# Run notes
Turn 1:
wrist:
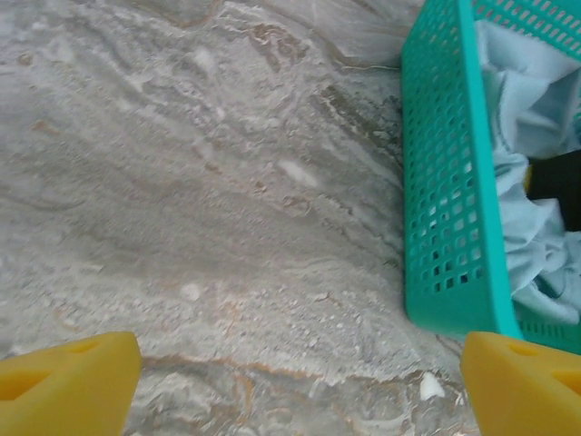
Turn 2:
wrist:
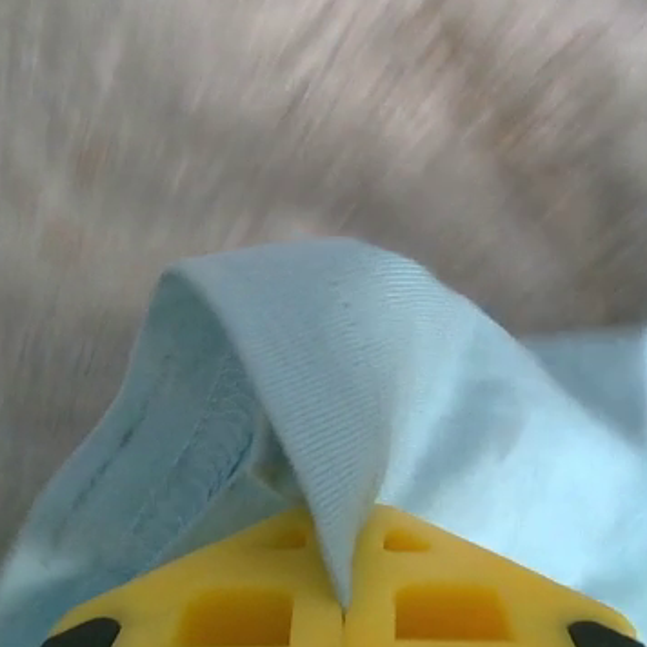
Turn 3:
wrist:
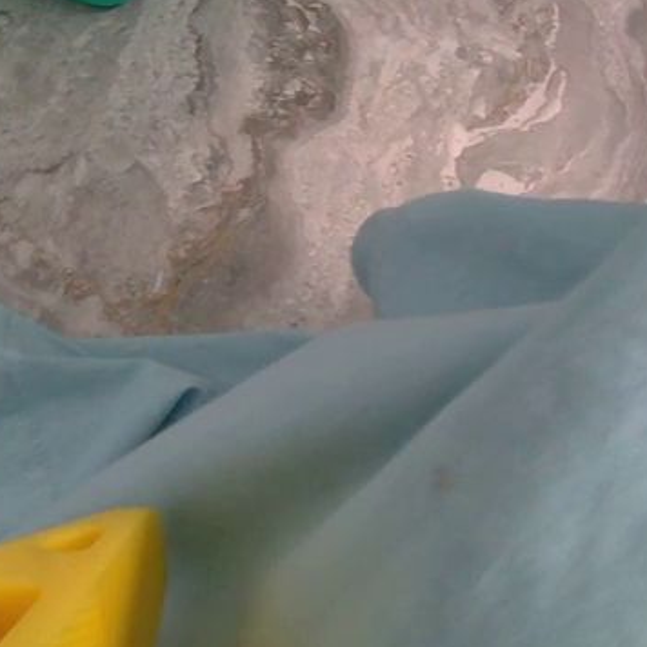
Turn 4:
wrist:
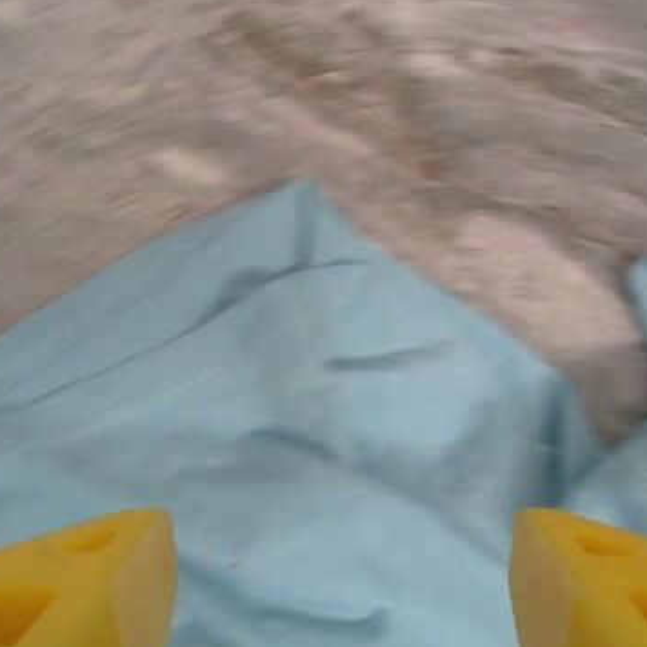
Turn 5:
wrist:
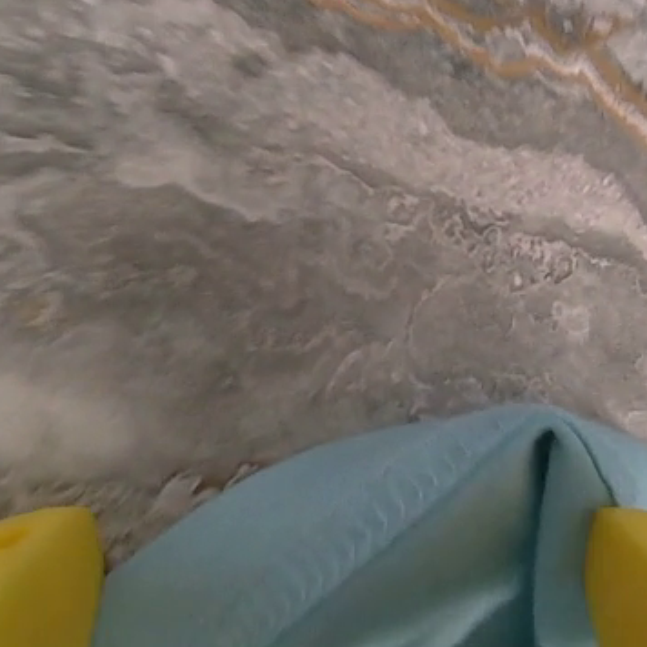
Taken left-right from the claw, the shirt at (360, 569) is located 0.2 cm right.
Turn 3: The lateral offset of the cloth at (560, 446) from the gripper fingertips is 1.8 cm right.
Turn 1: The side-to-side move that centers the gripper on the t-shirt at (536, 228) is 15.8 cm right.
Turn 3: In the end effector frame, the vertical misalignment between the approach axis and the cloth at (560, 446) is 3.3 cm up.
